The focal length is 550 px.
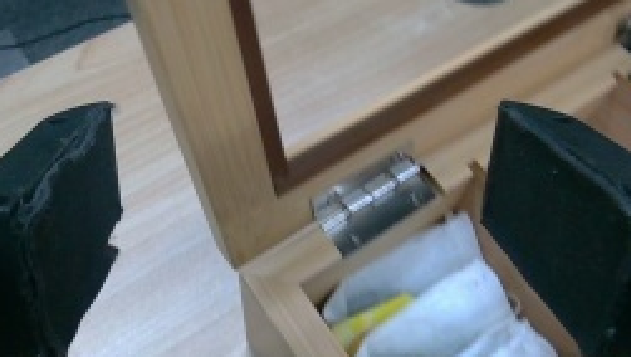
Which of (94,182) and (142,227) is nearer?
(94,182)

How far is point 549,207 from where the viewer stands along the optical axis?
7.3 cm

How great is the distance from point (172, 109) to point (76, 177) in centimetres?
4.5

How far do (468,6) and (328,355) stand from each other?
0.251 metres

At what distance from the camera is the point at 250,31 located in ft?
0.382

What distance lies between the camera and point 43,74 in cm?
27.8

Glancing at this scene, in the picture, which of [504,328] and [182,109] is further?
[504,328]

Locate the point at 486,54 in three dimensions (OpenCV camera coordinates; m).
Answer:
(0.055, -0.040, 0.180)

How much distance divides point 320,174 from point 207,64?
5.3cm

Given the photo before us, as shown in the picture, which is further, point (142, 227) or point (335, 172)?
point (142, 227)

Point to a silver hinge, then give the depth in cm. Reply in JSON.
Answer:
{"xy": [375, 197], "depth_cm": 16.8}

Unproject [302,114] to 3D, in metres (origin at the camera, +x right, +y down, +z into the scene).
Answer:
(-0.007, -0.033, 0.275)

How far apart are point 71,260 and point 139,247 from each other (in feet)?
0.522

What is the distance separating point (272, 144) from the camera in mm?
138

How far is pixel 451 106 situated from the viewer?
17.3 cm

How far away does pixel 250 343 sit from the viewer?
207 millimetres

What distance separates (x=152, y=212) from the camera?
241 mm

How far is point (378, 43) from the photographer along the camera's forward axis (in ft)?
1.002
